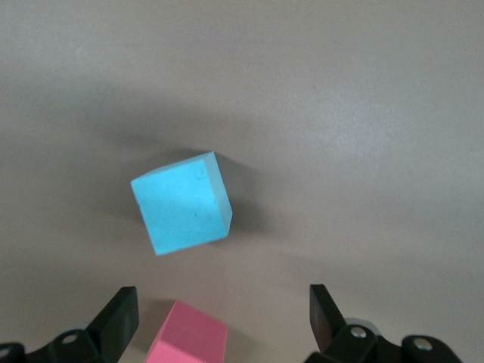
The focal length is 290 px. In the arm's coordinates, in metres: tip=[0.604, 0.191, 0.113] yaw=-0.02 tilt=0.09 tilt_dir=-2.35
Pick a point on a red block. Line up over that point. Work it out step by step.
Red block: at (190, 336)
Where the gripper would land: (238, 224)
Gap right in the image ≈ -0.043 m
Gap up in the image ≈ -0.096 m
Image right, in the arm's axes = (cos(yaw), sin(yaw)) = (cos(-0.02), sin(-0.02)) = (1.000, -0.020)
Image up, in the arm's axes = (-sin(yaw), cos(yaw)) = (0.020, 1.000)
Move = gap right × image right + gap up × image up = -0.043 × (1.000, -0.020) + (-0.096) × (0.020, 1.000) = (-0.045, -0.095) m
Target = tip + move = (0.604, 0.191) + (-0.045, -0.095) = (0.559, 0.096) m
Distance to move = √((-0.045)² + (-0.095)²) = 0.105 m
Lined up already (within 0.02 m)? 0.105 ≥ 0.02, so no
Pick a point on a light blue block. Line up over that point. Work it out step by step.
Light blue block: at (182, 200)
Where the gripper would land: (238, 224)
Gap right in the image ≈ -0.036 m
Gap up in the image ≈ 0.038 m
Image right, in the arm's axes = (cos(yaw), sin(yaw)) = (cos(-0.02), sin(-0.02)) = (1.000, -0.020)
Image up, in the arm's axes = (-sin(yaw), cos(yaw)) = (0.020, 1.000)
Move = gap right × image right + gap up × image up = -0.036 × (1.000, -0.020) + 0.038 × (0.020, 1.000) = (-0.035, 0.039) m
Target = tip + move = (0.604, 0.191) + (-0.035, 0.039) = (0.569, 0.230) m
Distance to move = √((-0.035)² + 0.039²) = 0.052 m
Lined up already (within 0.02 m)? 0.052 ≥ 0.02, so no
